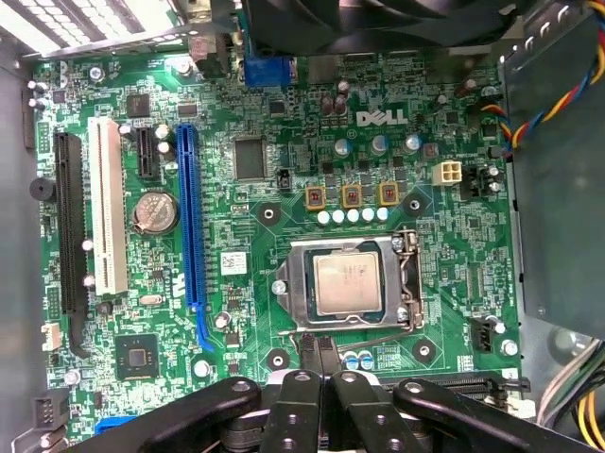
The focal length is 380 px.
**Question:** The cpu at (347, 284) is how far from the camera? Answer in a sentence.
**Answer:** The range from the camera to the cpu at (347, 284) is 7.4 inches.

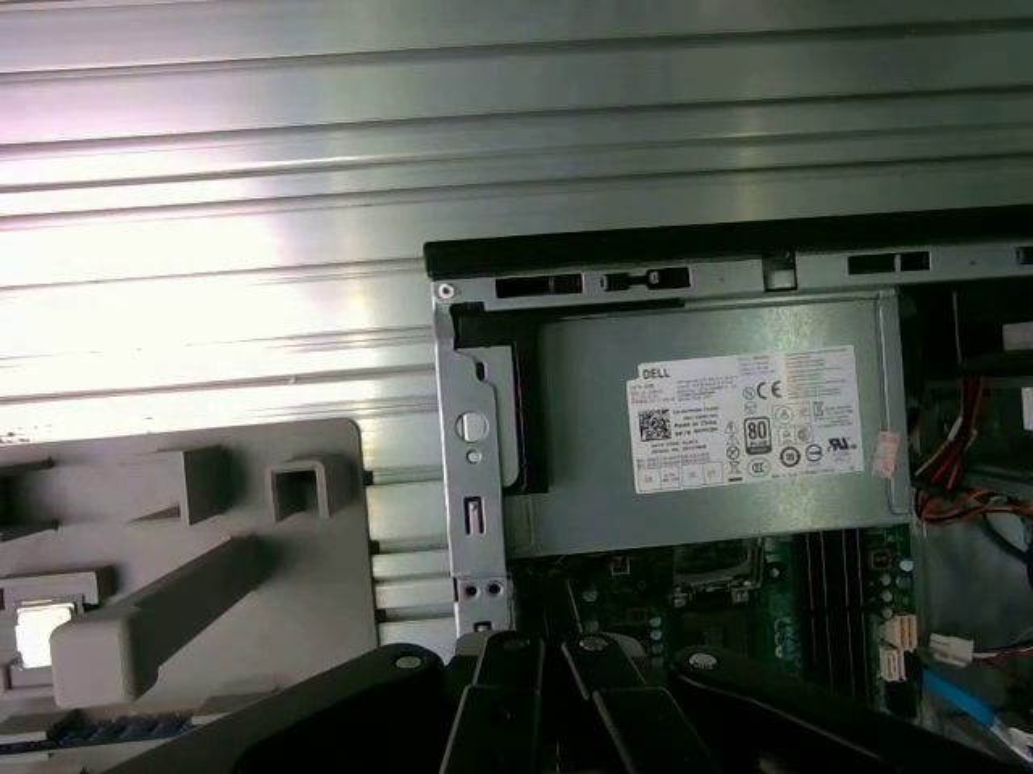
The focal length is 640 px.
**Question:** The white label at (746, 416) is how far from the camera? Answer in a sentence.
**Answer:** The range from the camera to the white label at (746, 416) is 8.3 inches.

